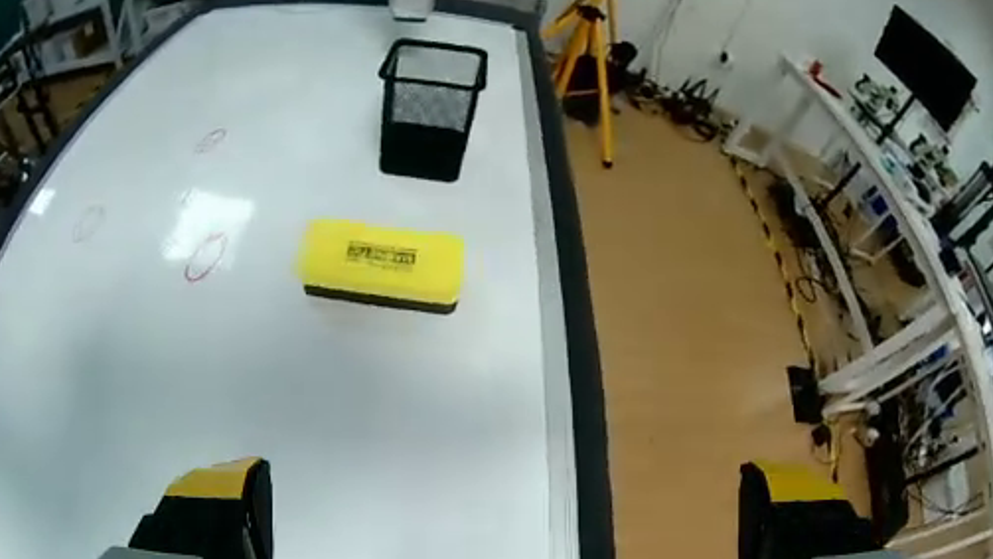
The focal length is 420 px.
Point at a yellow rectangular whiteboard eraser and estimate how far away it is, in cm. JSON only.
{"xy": [362, 263], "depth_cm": 25.6}
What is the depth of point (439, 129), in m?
0.311
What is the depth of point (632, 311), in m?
1.341
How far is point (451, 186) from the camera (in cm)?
34.8
